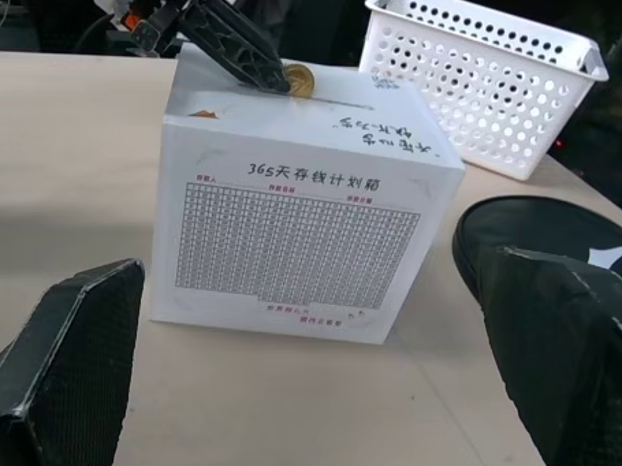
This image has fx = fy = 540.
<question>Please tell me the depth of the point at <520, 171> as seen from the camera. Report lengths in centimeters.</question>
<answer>~58.9 cm</answer>
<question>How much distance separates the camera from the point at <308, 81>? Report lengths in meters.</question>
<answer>~0.325 m</answer>
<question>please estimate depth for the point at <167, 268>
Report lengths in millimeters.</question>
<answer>~309 mm</answer>
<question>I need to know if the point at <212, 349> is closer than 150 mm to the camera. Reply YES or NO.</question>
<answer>NO</answer>
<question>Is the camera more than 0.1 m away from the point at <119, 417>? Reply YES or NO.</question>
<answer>NO</answer>
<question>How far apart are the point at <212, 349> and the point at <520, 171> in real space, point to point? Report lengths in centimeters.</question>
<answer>~40.4 cm</answer>
